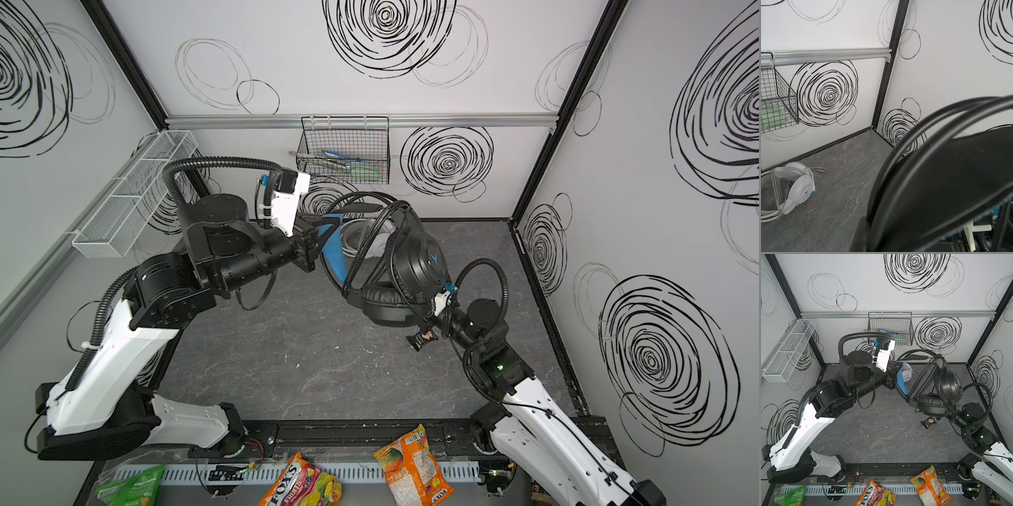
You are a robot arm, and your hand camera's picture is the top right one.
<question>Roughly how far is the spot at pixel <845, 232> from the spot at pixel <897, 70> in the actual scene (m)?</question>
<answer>0.695 meters</answer>
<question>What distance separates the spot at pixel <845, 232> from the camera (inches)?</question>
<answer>21.3 inches</answer>
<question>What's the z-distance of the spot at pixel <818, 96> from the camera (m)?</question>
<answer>0.672 meters</answer>
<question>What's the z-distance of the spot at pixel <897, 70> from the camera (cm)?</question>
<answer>84.6 centimeters</answer>
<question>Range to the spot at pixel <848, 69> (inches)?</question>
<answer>27.8 inches</answer>
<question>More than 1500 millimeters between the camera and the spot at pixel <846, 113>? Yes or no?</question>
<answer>no</answer>
